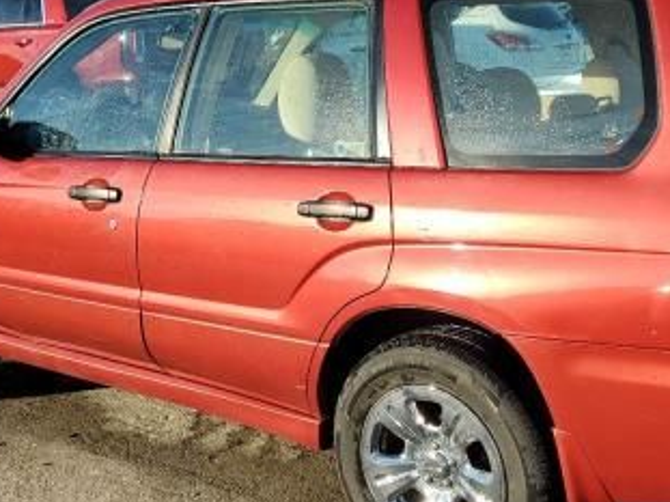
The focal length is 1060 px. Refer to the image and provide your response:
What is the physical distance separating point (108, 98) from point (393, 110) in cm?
138

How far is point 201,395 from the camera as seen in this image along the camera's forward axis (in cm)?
380

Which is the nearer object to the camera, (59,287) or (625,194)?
(625,194)

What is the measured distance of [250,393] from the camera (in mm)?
3633

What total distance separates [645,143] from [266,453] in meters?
2.16

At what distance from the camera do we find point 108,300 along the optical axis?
392 cm

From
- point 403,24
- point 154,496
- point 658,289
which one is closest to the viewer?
point 658,289

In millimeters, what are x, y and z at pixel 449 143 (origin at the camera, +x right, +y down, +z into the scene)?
(327, -308, 3030)

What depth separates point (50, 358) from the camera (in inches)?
169

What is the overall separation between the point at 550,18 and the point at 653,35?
1.06ft

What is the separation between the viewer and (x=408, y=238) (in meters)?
3.02

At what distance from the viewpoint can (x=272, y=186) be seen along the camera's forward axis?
11.0ft

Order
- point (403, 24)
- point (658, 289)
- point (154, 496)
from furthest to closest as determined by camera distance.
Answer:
point (154, 496) > point (403, 24) > point (658, 289)

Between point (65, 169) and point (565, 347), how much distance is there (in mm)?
2113

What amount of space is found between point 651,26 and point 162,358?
2.07m

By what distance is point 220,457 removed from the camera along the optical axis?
421 cm

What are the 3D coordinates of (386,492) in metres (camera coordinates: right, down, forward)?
(0.16, 0.75, 3.28)

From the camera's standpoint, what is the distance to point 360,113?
127 inches

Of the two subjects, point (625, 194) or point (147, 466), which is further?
point (147, 466)

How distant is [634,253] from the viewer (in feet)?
8.63

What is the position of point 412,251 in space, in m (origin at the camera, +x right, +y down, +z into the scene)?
(0.22, 0.00, 3.01)

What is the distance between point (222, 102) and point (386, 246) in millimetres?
937
